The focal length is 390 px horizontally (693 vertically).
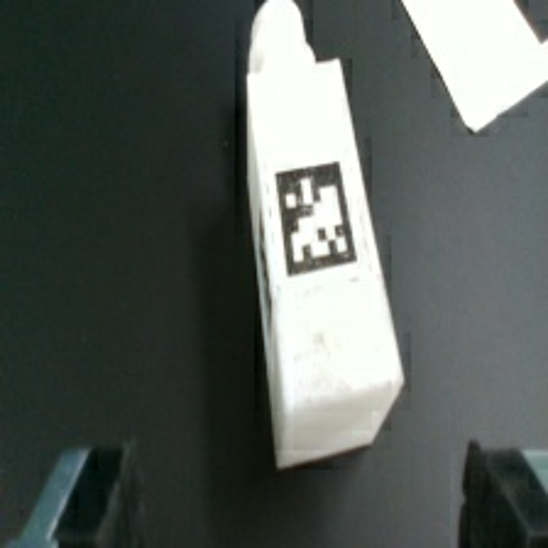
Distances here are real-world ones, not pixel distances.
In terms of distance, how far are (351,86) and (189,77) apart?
6.7 centimetres

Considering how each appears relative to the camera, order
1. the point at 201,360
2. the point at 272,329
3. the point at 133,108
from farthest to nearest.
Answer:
the point at 133,108, the point at 201,360, the point at 272,329

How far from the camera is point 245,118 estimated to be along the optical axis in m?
0.154

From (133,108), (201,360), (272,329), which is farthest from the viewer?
(133,108)

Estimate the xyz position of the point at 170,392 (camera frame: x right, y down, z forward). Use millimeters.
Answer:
(-33, 21, 120)

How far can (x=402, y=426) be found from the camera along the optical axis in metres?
0.122

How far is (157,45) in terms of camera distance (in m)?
0.163

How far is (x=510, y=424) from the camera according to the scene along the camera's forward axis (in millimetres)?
124

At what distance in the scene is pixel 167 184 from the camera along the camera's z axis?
14.3cm

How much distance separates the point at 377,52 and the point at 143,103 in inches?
3.93

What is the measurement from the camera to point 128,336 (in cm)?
12.5

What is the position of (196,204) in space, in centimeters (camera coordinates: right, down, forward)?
(-3.0, -1.3, 14.1)

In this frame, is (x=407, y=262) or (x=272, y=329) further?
(x=407, y=262)

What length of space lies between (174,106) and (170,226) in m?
0.032

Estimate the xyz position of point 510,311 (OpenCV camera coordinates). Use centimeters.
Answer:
(8.1, 0.8, 13.6)

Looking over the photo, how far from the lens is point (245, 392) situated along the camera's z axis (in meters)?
0.122

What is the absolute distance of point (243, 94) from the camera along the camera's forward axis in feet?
0.518

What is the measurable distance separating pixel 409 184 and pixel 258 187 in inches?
2.62

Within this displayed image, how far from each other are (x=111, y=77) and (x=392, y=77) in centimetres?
11.6

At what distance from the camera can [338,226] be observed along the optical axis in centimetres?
10.7

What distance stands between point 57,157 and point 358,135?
11.4 centimetres

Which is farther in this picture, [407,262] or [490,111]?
[490,111]

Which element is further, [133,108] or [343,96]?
[133,108]
